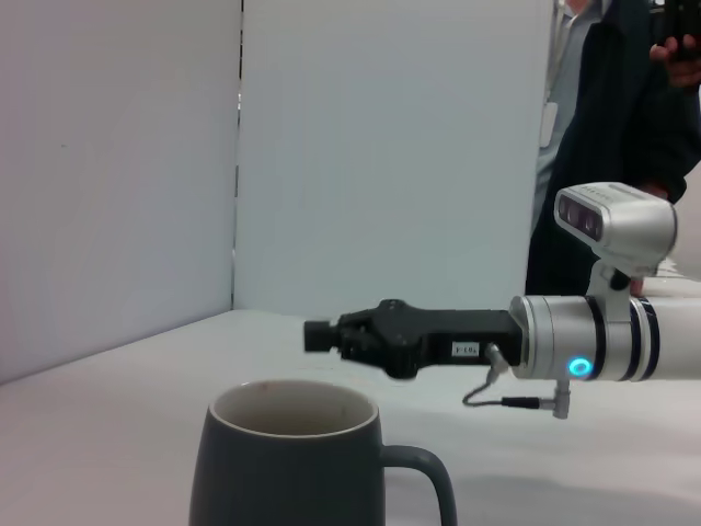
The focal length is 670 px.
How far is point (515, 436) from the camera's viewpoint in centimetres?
53.3

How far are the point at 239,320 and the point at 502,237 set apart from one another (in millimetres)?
359

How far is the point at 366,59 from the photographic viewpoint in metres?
0.841

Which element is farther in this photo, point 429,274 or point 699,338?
point 429,274

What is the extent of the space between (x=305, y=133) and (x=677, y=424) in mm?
550

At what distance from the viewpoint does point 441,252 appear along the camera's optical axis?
2.770 ft

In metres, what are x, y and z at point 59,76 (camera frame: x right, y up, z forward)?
(-0.255, 0.171, 0.607)

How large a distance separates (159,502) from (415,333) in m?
0.185

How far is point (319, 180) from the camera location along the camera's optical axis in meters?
0.885

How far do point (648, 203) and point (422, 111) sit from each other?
1.546ft

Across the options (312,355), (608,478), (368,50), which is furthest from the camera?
(368,50)

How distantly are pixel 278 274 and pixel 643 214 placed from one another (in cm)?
60.2

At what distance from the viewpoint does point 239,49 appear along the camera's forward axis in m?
0.880

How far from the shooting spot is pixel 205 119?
82.6cm

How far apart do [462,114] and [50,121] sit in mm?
460

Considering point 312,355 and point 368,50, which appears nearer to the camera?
point 312,355

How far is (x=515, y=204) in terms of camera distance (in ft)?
2.650

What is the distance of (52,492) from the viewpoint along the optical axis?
0.404 meters

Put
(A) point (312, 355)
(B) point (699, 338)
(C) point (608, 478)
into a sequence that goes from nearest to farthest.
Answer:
(B) point (699, 338) < (C) point (608, 478) < (A) point (312, 355)

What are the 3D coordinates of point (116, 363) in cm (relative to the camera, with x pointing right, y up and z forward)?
(-22.7, -9.8, 67.4)

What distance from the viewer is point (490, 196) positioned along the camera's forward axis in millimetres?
816

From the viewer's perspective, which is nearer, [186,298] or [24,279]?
[24,279]

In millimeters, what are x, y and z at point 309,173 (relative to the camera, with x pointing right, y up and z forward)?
(-45, 123, 888)
